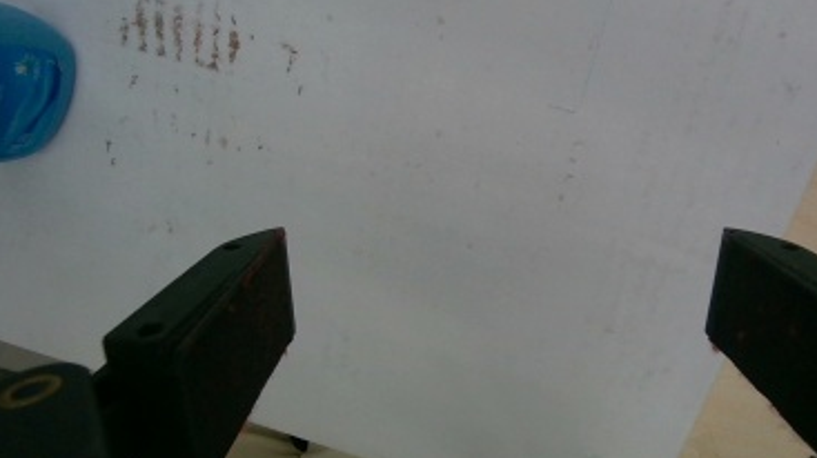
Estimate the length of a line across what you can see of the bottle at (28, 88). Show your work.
Actual span ≈ 7.8 cm
Edge pixels: (28, 14), (28, 154)
Span in pixels = 154 - 14 = 140 px
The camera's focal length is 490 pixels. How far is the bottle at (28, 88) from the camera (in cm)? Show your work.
Depth = focal length * actual span / span in pixels = 490 * 7.8 / 140 = 27.3 cm
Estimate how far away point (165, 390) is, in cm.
5.9
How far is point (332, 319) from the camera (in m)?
0.30
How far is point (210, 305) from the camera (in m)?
0.07
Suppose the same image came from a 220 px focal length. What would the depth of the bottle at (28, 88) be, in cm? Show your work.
Depth = focal length * actual span / span in pixels = 220 * 7.8 / 140 = 12.3 cm
